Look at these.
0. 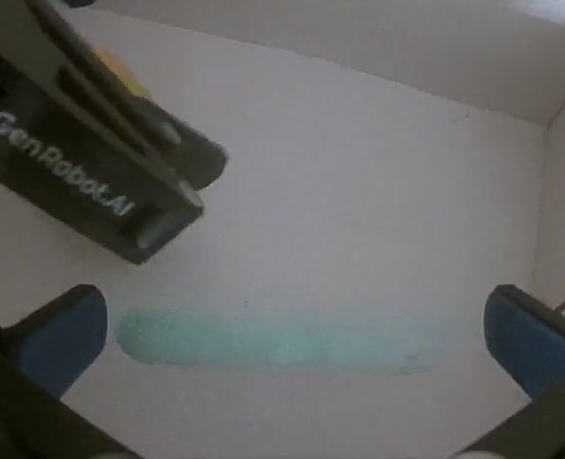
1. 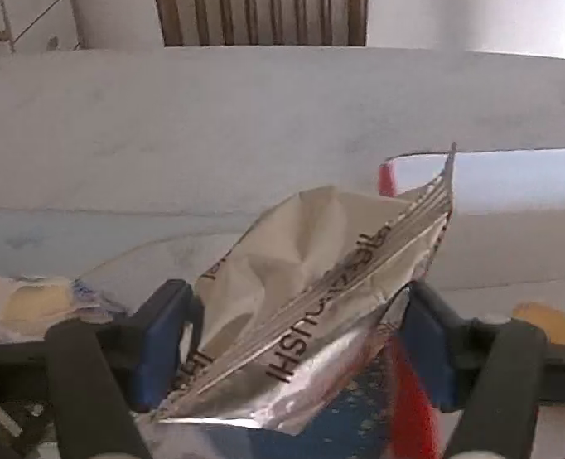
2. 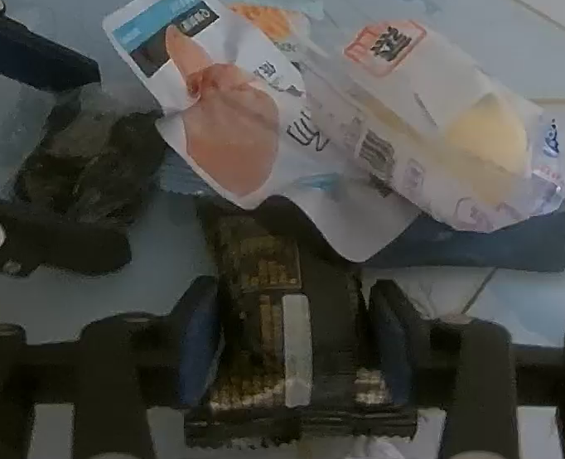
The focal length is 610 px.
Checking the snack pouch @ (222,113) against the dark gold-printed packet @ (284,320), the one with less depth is the dark gold-printed packet.
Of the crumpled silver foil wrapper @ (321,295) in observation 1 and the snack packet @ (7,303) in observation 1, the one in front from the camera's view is the crumpled silver foil wrapper.
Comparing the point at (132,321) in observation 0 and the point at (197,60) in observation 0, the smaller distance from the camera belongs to the point at (132,321) in observation 0.
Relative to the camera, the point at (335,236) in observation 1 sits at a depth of 0.135 metres.
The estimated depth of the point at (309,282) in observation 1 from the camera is 0.130 metres.
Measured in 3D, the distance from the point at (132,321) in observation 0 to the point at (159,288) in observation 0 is 0.016 metres.
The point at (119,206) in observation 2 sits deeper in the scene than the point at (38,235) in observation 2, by 0.034 metres.
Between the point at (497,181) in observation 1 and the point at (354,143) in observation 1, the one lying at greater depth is the point at (354,143) in observation 1.
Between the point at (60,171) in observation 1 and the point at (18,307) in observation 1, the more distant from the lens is the point at (60,171) in observation 1.
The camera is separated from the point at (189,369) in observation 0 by 0.218 metres.
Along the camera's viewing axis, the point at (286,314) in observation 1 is 0.127 metres out.
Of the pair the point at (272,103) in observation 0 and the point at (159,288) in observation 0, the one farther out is the point at (272,103) in observation 0.
